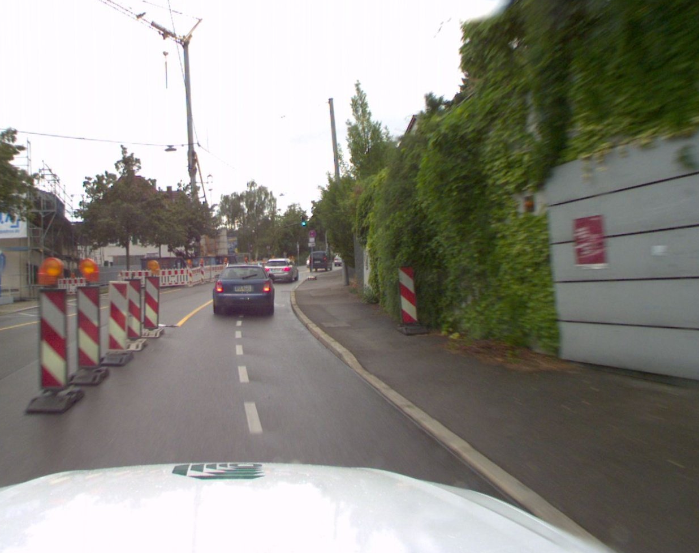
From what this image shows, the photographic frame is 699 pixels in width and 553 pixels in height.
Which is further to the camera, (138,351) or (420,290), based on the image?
(420,290)

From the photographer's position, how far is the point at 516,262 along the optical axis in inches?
328

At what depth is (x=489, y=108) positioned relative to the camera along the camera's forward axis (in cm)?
875

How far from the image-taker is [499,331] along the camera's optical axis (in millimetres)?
8866

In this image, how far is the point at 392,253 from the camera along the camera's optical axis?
11303 millimetres

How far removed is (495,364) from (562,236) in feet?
5.74

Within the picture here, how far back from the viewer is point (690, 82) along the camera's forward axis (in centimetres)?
603

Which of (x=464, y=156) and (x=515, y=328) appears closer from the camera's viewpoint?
(x=515, y=328)

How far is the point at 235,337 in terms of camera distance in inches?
422

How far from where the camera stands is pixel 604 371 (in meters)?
7.11

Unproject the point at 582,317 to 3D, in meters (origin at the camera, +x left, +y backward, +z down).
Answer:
(-2.57, -7.36, 0.45)

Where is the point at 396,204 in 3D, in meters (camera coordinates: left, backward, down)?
(-0.76, -11.29, -1.41)

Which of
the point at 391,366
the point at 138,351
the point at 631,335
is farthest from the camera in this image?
the point at 138,351

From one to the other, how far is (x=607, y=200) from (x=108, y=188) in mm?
30247

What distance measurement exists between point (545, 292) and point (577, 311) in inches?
21.6

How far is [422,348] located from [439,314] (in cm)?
196

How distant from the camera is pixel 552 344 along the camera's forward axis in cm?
781

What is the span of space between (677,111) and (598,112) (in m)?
0.95

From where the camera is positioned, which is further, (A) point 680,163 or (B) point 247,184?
(B) point 247,184

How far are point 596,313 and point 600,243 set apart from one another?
80 cm

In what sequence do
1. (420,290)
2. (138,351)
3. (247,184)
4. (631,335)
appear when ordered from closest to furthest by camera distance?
(631,335) < (138,351) < (420,290) < (247,184)

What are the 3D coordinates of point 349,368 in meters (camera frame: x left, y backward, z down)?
(0.09, -8.07, 1.27)

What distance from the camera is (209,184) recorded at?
162 feet
